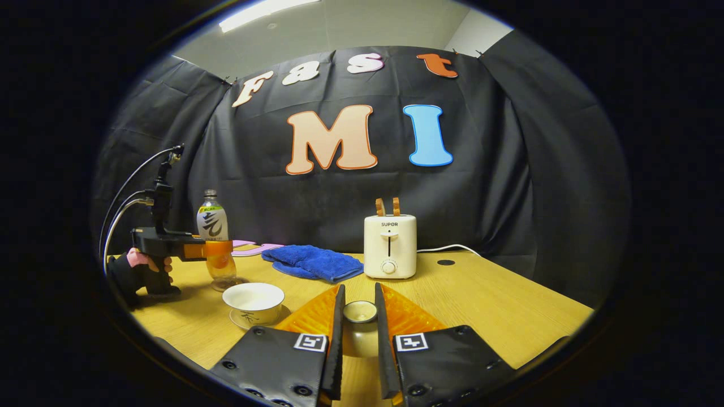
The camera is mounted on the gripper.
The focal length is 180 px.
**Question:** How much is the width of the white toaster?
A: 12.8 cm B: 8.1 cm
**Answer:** A

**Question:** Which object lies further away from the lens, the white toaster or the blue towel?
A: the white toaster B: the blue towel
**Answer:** B

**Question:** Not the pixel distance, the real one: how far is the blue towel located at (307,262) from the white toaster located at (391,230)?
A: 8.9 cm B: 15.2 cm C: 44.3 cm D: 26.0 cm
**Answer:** D

